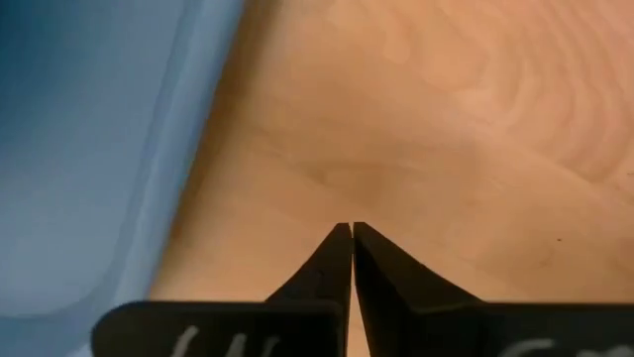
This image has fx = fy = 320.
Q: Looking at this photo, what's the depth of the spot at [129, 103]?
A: 107 mm.
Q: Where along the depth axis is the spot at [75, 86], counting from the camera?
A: 105 mm.
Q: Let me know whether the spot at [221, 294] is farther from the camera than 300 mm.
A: No.
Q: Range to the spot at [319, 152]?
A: 112 mm.
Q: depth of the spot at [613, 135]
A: 108 mm.
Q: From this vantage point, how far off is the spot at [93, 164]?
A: 113 mm.
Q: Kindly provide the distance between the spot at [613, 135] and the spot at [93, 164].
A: 181 mm.
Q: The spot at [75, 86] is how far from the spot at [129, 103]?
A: 18 mm.
